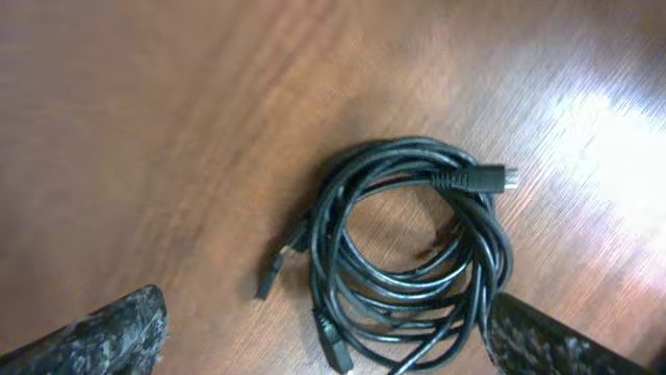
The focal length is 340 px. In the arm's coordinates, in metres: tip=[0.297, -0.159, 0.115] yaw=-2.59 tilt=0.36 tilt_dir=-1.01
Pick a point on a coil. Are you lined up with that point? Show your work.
Coil: pixel (417, 259)
Where the gripper would land: (332, 231)
Error right in the picture ≈ 0.057 m
Error up in the picture ≈ -0.026 m
Picture right, in the arm's axes = (cos(yaw), sin(yaw)) = (cos(-2.59), sin(-2.59)) = (-0.852, -0.524)
Picture up, in the arm's axes = (-sin(yaw), cos(yaw)) = (0.524, -0.852)
Move = error right × picture right + error up × picture up = 0.057 × (-0.852, -0.524) + (-0.026) × (0.524, -0.852) = (-0.062, -0.008) m
Target = tip + move = (0.297, -0.159) + (-0.062, -0.008) = (0.235, -0.167) m
Distance to move = √((-0.062)² + (-0.008)²) = 0.063 m
Lined up (within 0.02 m)? 0.063 ≥ 0.02, so no
